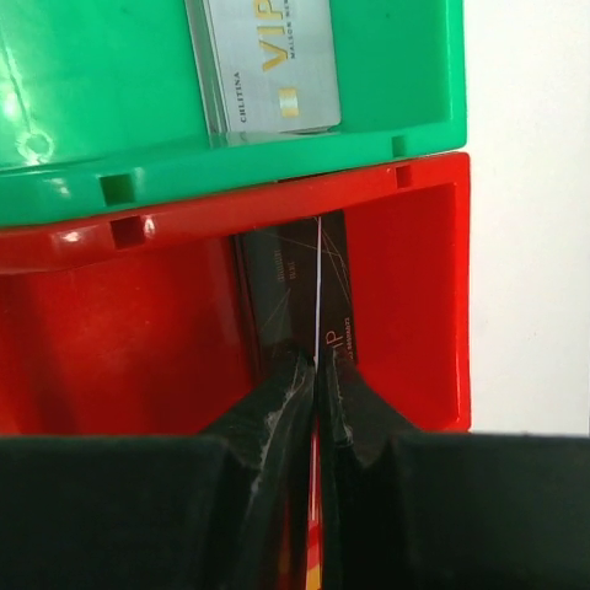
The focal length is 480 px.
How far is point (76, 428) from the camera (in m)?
0.185
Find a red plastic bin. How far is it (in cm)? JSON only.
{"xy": [98, 325], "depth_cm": 18.2}
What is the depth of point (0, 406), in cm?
14.5
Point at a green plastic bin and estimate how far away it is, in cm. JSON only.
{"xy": [69, 113], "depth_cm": 16.3}
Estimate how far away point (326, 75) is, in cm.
20.0
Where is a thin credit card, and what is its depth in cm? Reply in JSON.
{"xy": [266, 52], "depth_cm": 18.3}
